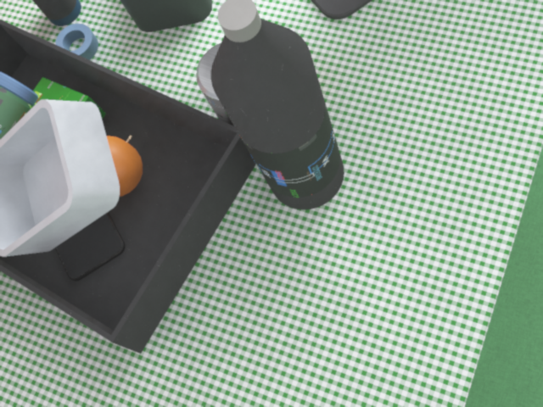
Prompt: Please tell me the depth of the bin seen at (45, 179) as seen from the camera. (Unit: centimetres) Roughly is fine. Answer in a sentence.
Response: Along the camera's viewing axis, the bin seen at (45, 179) is 77 centimeters out.

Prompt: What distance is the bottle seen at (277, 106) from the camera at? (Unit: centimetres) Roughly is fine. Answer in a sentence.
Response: The bottle seen at (277, 106) has a depth from the camera of 57 centimeters.

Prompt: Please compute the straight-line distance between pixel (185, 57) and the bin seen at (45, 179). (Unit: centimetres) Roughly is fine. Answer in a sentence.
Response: Taking depth into account, pixel (185, 57) and the bin seen at (45, 179) are 25 centimeters apart.

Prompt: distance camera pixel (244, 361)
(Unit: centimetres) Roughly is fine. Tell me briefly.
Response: Pixel (244, 361) has a depth from the camera of 74 centimeters.

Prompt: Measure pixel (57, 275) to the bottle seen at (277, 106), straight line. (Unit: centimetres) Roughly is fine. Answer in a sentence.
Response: In the real scene, pixel (57, 275) and the bottle seen at (277, 106) are separated by 40 centimeters, point to point.

